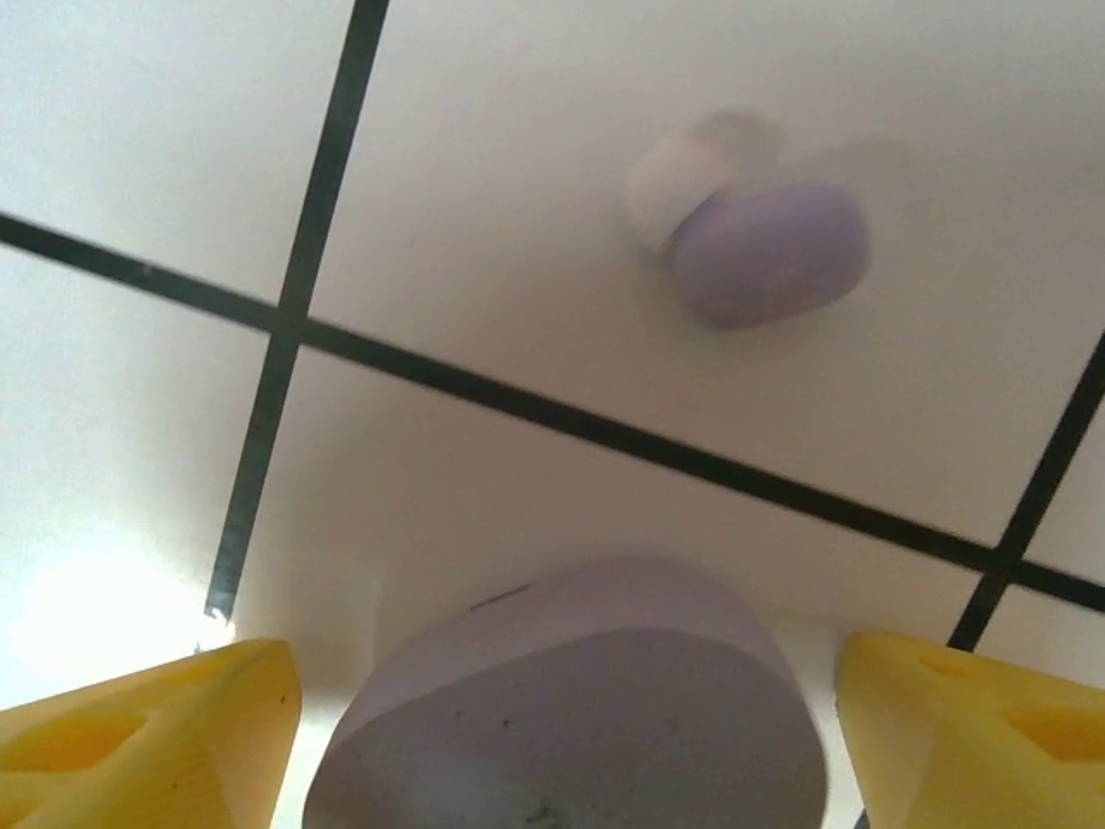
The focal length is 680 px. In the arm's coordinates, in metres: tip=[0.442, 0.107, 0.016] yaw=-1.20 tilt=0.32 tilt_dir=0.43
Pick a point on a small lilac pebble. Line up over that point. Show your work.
Small lilac pebble: pixel (765, 258)
Spot straight below the gripper: (567, 673)
Offset right in the image ≈ 0.023 m
Offset up in the image ≈ 0.054 m
Image right, in the arm's axes = (cos(yaw), sin(yaw)) = (cos(-1.20), sin(-1.20)) = (0.362, -0.932)
Image up, in the arm's axes = (-sin(yaw), cos(yaw)) = (0.932, 0.362)
Move = offset right * image right + offset up * image up = 0.023 * (0.362, -0.932) + 0.054 * (0.932, 0.362) = (0.059, -0.002) m
Goal = tip + move = (0.442, 0.107) + (0.059, -0.002) = (0.501, 0.105) m
Length of the move = sqrt(0.059^2 + (-0.002)^2) = 0.059 m
Already lined up (within 0.02 m)? 0.059 >= 0.02, so no
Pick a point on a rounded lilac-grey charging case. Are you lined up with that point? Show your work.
Rounded lilac-grey charging case: pixel (615, 691)
Spot straight below the gripper: (567, 673)
Offset right in the image ≈ 0.005 m
Offset up in the image ≈ 0.011 m (measured in the arm's xy plane; from this camera angle, the point appears below the landing spot)
Image right, in the arm's axes = (cos(yaw), sin(yaw)) = (cos(-1.20), sin(-1.20)) = (0.362, -0.932)
Image up, in the arm's axes = (-sin(yaw), cos(yaw)) = (0.932, 0.362)
Move = offset right * image right + offset up * image up = 0.005 * (0.362, -0.932) + 0.011 * (0.932, 0.362) = (0.012, -0.001) m
Goal = tip + move = (0.442, 0.107) + (0.012, -0.001) = (0.454, 0.106) m
Length of the move = sqrt(0.012^2 + (-0.001)^2) = 0.012 m
Lined up (within 0.02 m)? 0.012 < 0.02, so yes
